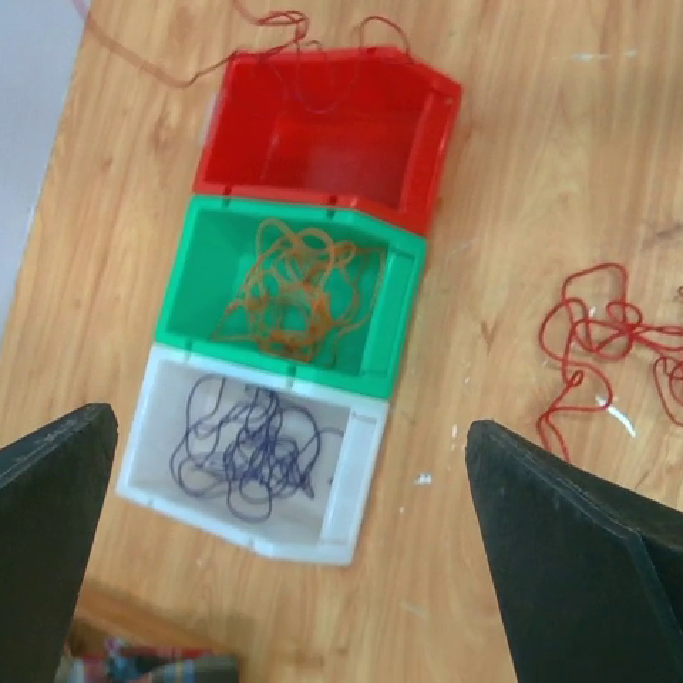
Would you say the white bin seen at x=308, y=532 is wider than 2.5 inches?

yes

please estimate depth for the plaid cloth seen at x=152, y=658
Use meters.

approx. 0.466 meters

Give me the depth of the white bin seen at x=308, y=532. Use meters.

approx. 0.446 meters

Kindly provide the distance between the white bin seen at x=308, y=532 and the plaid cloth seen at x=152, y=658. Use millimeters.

approx. 157 millimeters

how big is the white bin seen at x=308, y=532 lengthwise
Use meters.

approx. 0.186 meters

